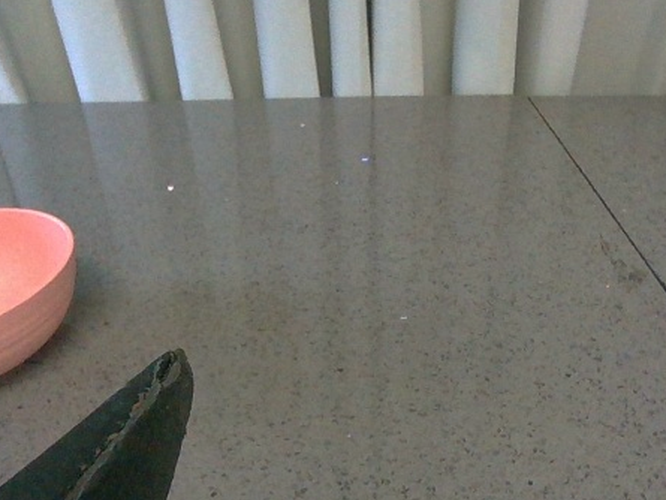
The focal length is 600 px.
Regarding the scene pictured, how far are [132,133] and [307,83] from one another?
0.211 meters

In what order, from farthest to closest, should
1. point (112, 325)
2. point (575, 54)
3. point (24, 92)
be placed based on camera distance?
point (24, 92), point (575, 54), point (112, 325)

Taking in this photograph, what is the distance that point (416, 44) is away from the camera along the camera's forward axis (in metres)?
0.677

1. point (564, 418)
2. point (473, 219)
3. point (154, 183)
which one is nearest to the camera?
point (564, 418)

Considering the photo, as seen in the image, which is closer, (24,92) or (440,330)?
(440,330)

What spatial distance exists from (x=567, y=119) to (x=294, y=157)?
0.301m

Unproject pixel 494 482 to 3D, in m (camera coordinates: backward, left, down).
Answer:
(-0.256, -0.070, 0.100)

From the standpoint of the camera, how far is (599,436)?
10.75 inches

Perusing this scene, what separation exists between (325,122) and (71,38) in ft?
1.059

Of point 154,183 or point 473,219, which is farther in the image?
point 154,183

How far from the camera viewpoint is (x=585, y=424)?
0.279m

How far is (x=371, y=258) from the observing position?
0.412 meters

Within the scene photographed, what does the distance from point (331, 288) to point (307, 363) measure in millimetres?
69

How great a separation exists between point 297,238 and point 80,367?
0.170m

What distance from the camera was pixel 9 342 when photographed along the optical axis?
0.292m

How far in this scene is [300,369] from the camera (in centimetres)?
32.2

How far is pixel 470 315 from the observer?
0.354 metres

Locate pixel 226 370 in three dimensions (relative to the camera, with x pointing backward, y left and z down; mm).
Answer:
(-323, 56, 64)

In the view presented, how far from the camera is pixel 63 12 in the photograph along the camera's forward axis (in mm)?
683

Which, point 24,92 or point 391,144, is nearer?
point 391,144

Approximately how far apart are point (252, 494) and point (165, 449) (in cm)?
18.2

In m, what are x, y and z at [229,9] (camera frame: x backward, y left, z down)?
(-0.688, 0.120, -0.279)

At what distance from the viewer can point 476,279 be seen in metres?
0.384
